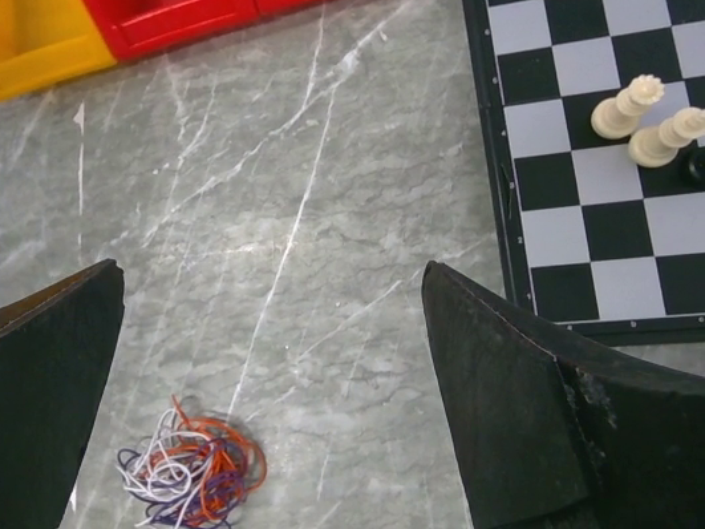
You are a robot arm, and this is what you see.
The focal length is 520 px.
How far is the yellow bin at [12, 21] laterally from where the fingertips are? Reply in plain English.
251 mm to the left, more or less.
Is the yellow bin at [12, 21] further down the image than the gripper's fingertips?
No.
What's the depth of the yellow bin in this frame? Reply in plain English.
Its depth is about 471 mm.
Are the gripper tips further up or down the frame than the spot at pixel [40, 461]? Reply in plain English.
In the frame, the gripper tips appear further up.
